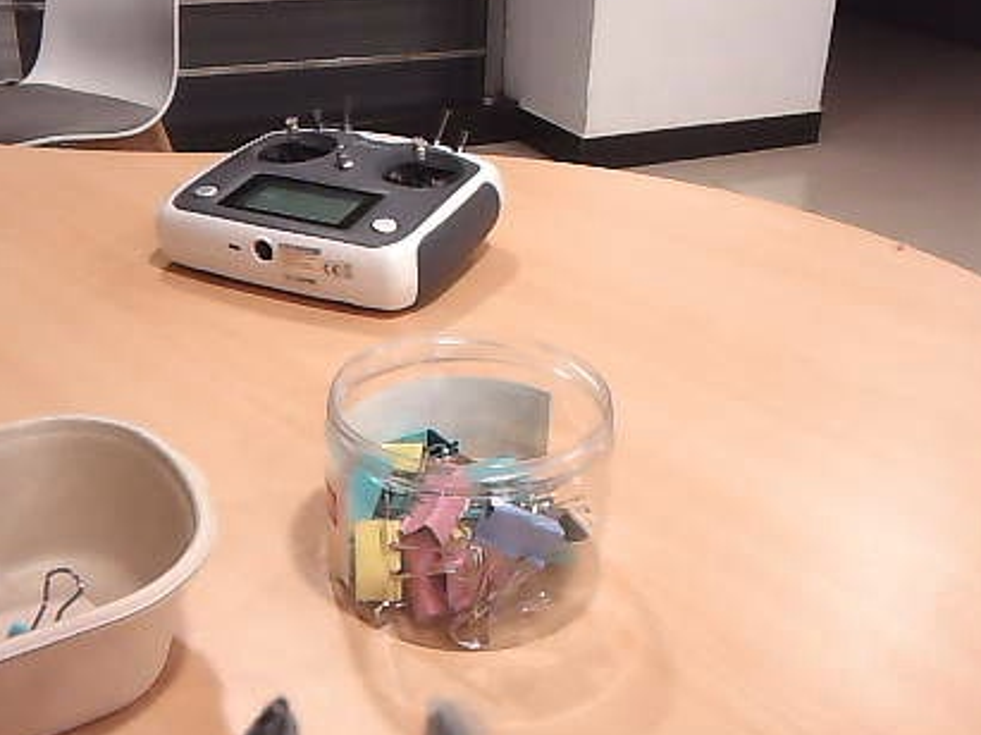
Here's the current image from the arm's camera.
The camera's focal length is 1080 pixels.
<question>gripper aperture needed for the jar in millimetres?</question>
<answer>Best guess: 90 mm.</answer>
<question>Looking at this photo, what's the depth of the jar in millimetres?</question>
<answer>I'd estimate 344 mm.</answer>
